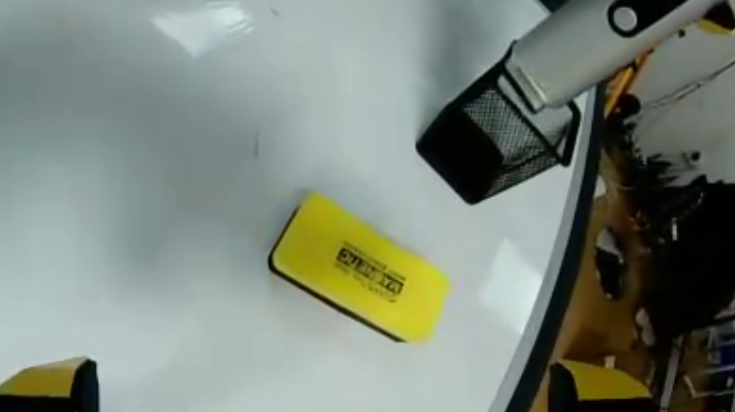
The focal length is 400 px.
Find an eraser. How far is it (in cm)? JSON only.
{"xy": [359, 267], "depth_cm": 22.4}
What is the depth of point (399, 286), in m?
0.226
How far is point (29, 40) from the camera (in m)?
0.220
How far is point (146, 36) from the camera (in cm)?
25.7
